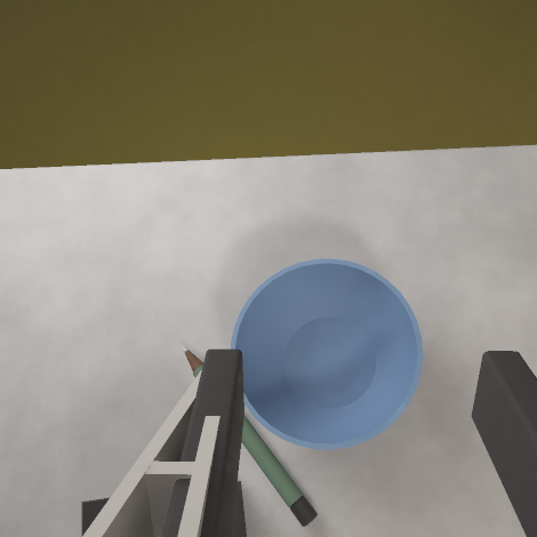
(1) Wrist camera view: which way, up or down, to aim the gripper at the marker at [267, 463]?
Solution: Down
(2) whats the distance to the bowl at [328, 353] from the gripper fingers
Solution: Approximately 25.4cm
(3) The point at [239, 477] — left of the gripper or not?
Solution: Yes
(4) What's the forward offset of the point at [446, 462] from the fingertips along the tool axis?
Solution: Approximately 16.1cm
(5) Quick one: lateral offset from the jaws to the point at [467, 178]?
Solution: 11.5cm right
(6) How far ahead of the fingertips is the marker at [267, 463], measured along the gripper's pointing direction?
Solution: Approximately 16.4cm
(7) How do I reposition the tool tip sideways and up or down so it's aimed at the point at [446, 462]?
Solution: 8.3cm right, 17.8cm down
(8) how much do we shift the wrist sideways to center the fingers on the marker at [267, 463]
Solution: 2.2cm left
